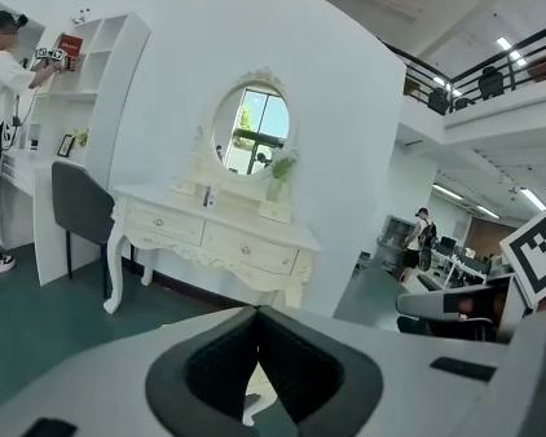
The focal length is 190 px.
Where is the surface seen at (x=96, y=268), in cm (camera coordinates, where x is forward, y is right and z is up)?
(110.8, -130.9, -38.8)

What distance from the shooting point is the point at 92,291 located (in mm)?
919

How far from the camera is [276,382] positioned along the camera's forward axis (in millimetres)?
90

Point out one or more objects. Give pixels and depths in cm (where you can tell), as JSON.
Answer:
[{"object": "dressing table", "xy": [211, 238], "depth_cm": 78.9}, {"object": "oval mirror", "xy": [255, 129]}]

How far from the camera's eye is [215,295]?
1301 millimetres

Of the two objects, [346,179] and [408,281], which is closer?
[346,179]

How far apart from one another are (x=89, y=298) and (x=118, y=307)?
0.202 m

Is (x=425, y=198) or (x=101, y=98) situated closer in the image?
(x=101, y=98)

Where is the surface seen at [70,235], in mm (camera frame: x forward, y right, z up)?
(851, -1249, -119)

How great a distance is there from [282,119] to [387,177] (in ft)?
11.955

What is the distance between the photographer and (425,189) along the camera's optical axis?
394.9 centimetres

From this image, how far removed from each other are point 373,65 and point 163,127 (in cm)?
144.1

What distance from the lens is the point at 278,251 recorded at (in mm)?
766

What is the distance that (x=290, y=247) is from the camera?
30.34 inches

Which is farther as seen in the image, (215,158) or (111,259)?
(215,158)

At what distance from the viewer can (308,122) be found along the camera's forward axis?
1.092 meters

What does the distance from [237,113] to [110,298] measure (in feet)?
4.661

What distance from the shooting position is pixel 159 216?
2.490ft
